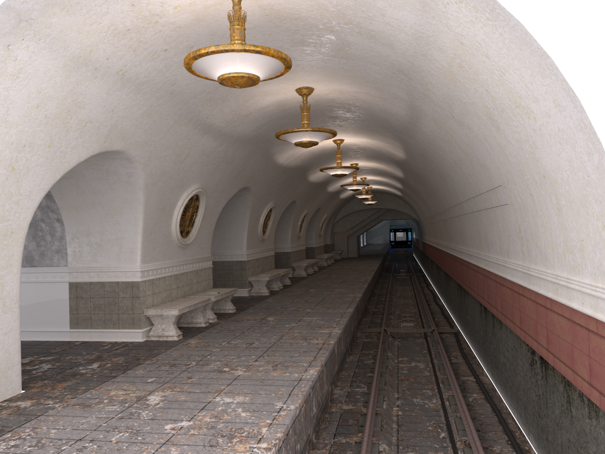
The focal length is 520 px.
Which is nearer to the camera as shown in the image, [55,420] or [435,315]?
[55,420]

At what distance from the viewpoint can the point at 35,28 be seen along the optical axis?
4465mm

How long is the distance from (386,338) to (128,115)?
8.62 meters

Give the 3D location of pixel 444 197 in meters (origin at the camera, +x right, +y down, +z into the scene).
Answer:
(3.54, -0.73, 13.10)

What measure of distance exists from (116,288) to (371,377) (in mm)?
4680

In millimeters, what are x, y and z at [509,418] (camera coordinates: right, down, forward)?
(2911, 2696, 7366)

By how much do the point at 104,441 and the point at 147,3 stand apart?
3.91 metres

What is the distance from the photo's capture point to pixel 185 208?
1058 centimetres

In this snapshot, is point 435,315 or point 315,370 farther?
point 435,315

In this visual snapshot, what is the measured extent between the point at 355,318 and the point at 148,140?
6.31 meters

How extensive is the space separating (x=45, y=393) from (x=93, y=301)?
9.99ft

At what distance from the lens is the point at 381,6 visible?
4.75 metres

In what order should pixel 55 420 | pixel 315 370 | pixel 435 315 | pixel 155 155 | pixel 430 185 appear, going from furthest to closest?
pixel 435 315
pixel 430 185
pixel 155 155
pixel 315 370
pixel 55 420

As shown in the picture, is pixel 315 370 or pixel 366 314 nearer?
pixel 315 370

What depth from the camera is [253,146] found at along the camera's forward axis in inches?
431

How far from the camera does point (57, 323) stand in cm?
876

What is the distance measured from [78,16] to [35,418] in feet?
12.2

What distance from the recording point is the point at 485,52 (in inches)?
165

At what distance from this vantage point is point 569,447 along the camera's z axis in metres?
5.01

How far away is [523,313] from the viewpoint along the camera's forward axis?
631cm

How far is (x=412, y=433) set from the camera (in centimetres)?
725

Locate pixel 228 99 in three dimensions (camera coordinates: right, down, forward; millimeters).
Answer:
(-1133, -1961, 8071)

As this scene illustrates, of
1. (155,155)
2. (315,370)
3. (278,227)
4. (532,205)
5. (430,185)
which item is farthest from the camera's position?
(278,227)
